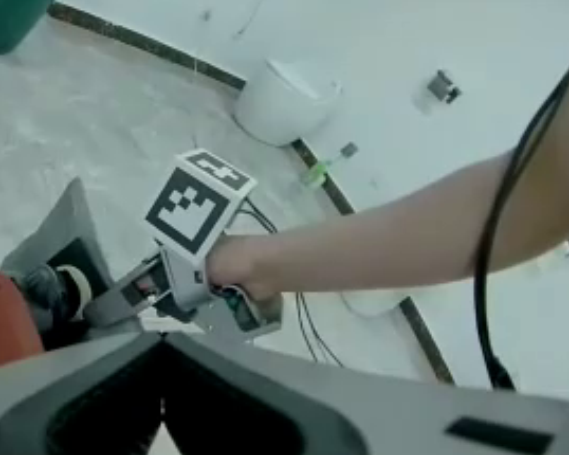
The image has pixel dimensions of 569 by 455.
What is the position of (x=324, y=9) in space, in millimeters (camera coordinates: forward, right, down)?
(2221, 415, -1613)

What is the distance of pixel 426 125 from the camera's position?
81.77 inches

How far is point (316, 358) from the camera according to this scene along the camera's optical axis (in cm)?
123.2

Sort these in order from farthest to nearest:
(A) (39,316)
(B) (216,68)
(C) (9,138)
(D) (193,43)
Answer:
(B) (216,68), (D) (193,43), (C) (9,138), (A) (39,316)

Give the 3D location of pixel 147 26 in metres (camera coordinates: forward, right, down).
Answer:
(1.540, -0.733, -1.198)

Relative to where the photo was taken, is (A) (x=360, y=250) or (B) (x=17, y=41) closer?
(A) (x=360, y=250)

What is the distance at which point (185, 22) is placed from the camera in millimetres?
1679

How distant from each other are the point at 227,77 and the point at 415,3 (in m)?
1.442

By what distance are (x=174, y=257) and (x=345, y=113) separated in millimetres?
2261

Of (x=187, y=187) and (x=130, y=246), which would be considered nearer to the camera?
(x=187, y=187)

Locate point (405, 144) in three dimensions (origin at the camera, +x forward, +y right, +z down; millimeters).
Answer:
(2152, 803, -510)

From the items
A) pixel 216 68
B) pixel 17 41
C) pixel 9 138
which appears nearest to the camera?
pixel 9 138

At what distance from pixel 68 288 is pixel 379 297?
155.9cm

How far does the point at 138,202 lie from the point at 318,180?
1.505m

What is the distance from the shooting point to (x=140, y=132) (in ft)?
3.738

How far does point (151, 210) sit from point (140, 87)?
1408mm

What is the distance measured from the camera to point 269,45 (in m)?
2.240

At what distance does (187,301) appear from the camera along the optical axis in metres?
0.254

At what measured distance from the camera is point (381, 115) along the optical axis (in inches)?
86.01

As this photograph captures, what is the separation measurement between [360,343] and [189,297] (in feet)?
4.760

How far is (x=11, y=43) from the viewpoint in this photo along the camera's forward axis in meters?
0.732

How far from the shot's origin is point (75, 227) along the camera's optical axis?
29.6 cm

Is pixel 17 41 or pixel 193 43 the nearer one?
pixel 17 41
